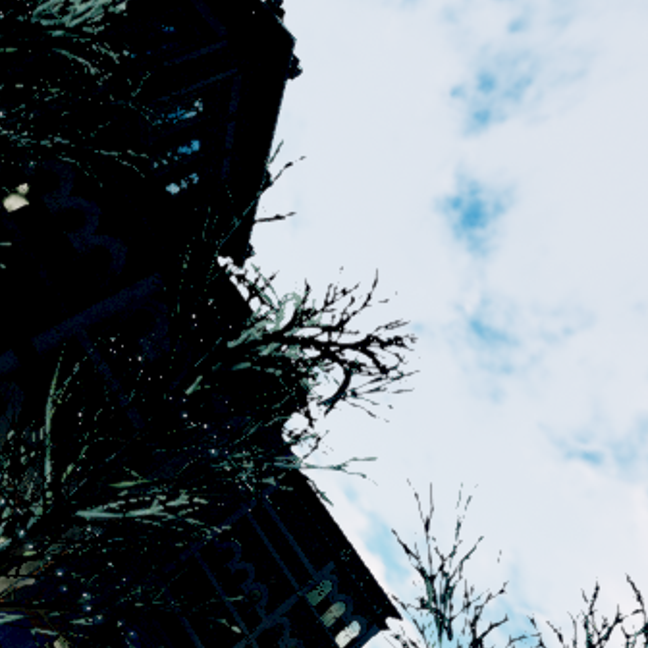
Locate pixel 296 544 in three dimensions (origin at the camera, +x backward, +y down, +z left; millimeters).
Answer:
(-26866, 9147, 1163)

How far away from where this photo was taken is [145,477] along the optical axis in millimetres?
10364

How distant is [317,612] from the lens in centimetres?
2619

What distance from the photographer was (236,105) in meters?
15.5

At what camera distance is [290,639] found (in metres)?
25.6

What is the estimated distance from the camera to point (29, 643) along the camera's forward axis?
31.7 ft

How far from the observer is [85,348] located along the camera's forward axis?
11.2 m

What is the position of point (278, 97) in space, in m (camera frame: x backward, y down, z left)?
(-15.18, -5.76, 1.15)

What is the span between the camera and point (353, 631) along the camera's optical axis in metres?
26.4

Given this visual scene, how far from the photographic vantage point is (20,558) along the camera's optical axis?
6.70 metres

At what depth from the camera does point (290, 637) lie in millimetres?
25656

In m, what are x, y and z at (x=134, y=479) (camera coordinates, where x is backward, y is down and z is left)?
(-9.76, 2.32, 2.90)
